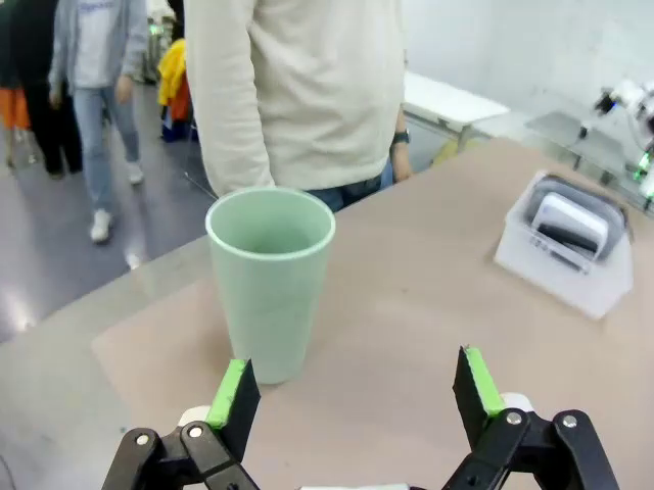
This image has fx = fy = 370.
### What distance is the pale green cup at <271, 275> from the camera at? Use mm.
About 223mm from the camera.

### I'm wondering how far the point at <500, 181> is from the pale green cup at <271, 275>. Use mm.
approx 691mm

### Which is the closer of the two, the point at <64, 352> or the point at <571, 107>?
The point at <64, 352> is closest.

